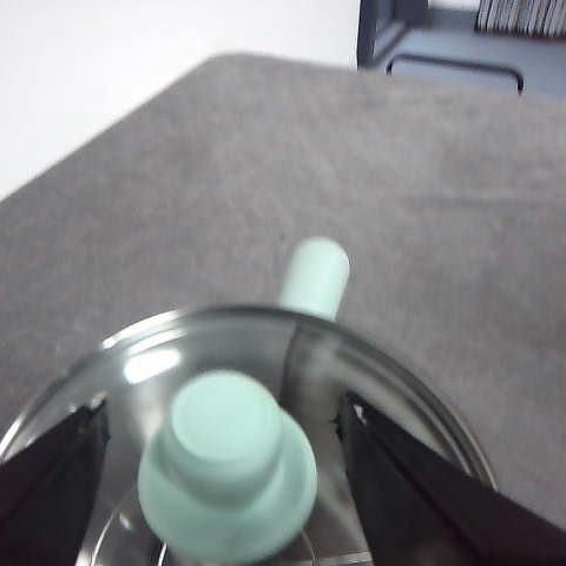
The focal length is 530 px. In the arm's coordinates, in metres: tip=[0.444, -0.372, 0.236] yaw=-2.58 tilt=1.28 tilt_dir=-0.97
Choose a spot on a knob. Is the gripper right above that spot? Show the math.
Knob: pixel (228, 466)
Where the gripper would land: (236, 451)
Offset right in the picture: about -0.002 m
Offset up in the picture: about -0.003 m
Picture right, in the arm's axes = (cos(yaw), sin(yaw)) = (cos(-2.58), sin(-2.58)) = (-0.846, -0.533)
Picture up, in the arm's axes = (-sin(yaw), cos(yaw)) = (0.533, -0.846)
Move = offset right * picture right + offset up * picture up = -0.002 * (-0.846, -0.533) + (-0.003) * (0.533, -0.846) = (0.000, 0.004) m
Target = tip + move = (0.444, -0.372) + (0.000, 0.004) = (0.444, -0.368) m
Distance to move = sqrt(0.000^2 + 0.004^2) = 0.004 m
Lined up (within 0.02 m)? 0.004 < 0.02, so yes
